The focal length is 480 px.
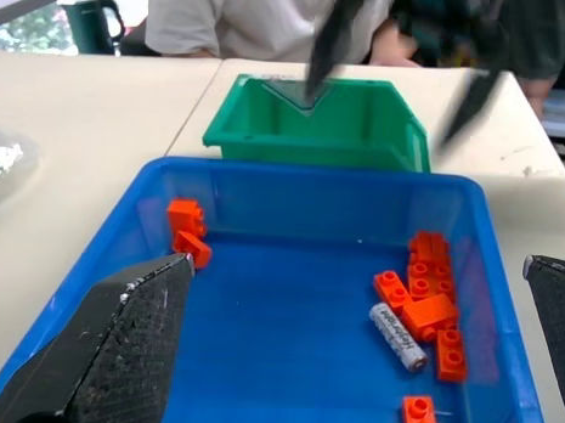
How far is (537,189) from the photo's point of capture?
44.5 cm

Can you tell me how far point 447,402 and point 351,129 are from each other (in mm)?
285

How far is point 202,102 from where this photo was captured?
600 mm

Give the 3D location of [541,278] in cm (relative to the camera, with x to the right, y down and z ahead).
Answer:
(5.2, 1.3, 9.2)

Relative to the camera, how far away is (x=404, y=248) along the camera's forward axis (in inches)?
13.91

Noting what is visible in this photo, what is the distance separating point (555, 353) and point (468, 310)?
0.643 ft

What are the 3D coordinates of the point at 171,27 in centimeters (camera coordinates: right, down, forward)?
(-18.9, -31.5, 85.2)

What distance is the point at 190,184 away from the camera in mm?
360

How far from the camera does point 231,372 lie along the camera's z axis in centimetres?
27.4

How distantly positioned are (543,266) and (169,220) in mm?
297

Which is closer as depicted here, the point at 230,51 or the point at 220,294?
the point at 220,294

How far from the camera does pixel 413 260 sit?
32.9 cm

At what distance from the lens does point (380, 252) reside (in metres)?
0.351

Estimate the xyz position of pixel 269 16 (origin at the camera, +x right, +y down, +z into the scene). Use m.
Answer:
(-0.023, -0.344, 0.867)

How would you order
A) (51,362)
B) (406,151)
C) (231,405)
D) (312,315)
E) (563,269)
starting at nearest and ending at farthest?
(51,362) < (563,269) < (231,405) < (312,315) < (406,151)

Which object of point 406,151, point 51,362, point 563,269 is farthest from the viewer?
point 406,151

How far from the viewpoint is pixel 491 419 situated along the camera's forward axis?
0.696 ft

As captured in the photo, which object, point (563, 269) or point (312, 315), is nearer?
point (563, 269)

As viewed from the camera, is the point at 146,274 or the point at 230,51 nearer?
the point at 146,274

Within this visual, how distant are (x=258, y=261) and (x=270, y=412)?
12.0 cm

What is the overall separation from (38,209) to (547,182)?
1.556ft

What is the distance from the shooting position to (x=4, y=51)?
0.746 meters

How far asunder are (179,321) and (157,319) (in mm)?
12
